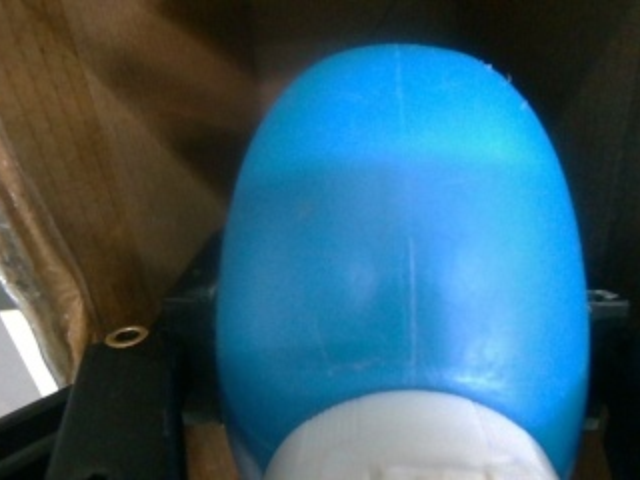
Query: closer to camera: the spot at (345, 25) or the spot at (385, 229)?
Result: The spot at (385, 229)
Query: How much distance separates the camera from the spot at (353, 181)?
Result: 3 in
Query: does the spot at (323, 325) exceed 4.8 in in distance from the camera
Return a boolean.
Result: False
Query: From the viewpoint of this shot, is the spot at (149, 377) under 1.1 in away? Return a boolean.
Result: False
